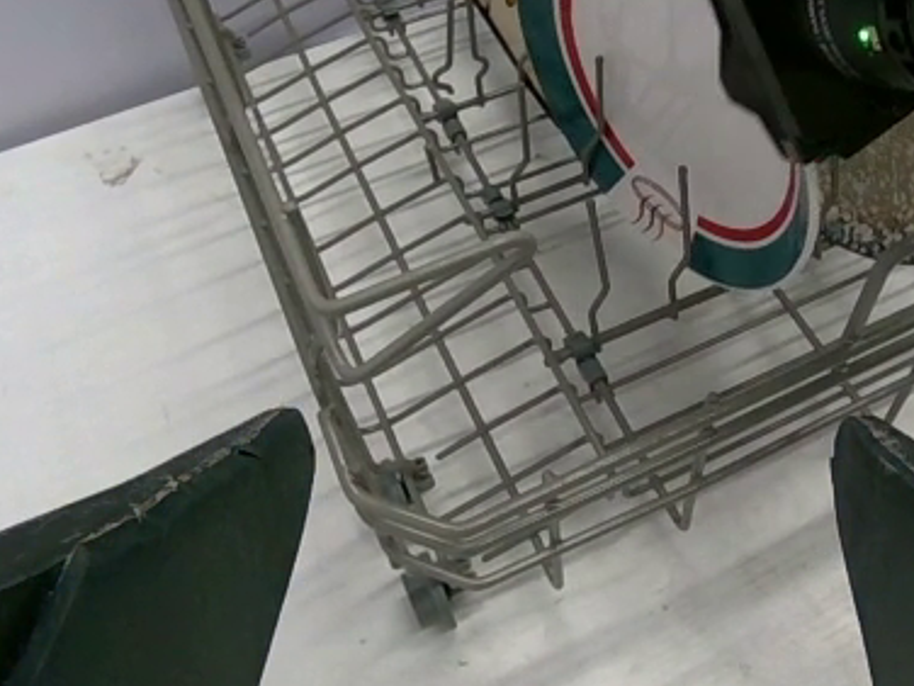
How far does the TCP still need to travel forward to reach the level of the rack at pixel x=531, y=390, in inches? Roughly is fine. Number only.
8

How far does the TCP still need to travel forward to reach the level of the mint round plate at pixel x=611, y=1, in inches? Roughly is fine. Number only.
13

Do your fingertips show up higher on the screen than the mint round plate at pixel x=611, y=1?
No.

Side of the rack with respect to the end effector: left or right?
left

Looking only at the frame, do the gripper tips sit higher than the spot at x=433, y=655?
Yes.

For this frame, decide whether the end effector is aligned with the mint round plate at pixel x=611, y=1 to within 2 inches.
No.

